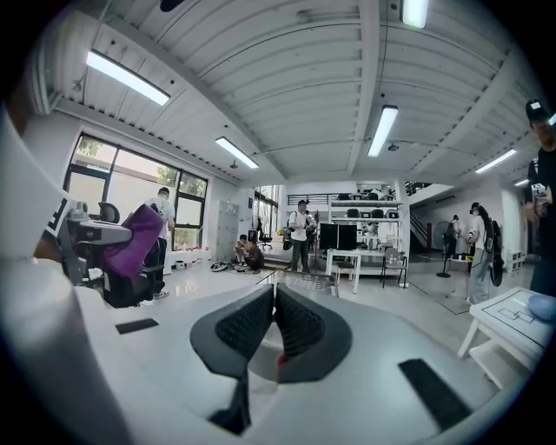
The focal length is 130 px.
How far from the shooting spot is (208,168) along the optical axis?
3368mm

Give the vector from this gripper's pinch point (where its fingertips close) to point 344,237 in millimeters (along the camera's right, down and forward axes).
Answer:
(1242, 254, 2214)

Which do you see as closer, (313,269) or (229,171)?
(313,269)

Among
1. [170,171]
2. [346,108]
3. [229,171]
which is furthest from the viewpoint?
[229,171]

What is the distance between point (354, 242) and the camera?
7.443ft

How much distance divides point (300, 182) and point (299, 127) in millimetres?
2017

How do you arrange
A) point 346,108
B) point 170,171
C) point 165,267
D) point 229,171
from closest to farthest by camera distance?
point 346,108 < point 165,267 < point 170,171 < point 229,171

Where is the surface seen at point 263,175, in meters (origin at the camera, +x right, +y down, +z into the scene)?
(-0.515, -1.557, 4.255)

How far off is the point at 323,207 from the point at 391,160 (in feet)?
10.106

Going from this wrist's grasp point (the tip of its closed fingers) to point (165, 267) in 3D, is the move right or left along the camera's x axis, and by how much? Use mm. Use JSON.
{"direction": "left", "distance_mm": 2367}

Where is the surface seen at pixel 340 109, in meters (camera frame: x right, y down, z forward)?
(0.917, -1.665, 1.485)

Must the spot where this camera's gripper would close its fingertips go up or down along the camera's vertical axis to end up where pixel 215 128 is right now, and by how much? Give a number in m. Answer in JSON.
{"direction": "up", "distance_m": 1.776}

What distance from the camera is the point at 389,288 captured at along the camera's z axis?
2.012 metres

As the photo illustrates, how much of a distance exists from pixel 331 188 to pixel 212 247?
190.09 inches

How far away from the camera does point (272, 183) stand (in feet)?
13.886

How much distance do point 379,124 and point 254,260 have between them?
11.093 feet

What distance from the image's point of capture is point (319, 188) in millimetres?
5261

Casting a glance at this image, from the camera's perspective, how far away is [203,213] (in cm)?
371.6

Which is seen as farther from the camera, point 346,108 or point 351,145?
point 351,145

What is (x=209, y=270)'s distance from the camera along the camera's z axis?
9.288 ft

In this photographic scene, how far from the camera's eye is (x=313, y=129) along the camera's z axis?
2037 millimetres

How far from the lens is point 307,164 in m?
3.376

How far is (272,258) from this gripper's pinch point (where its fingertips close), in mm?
3928

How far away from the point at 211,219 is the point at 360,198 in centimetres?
403.5

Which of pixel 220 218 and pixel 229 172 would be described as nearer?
pixel 220 218

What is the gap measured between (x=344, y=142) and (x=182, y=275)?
4.358 m

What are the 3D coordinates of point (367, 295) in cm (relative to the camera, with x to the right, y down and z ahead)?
(156.6, 132.6, 189.7)
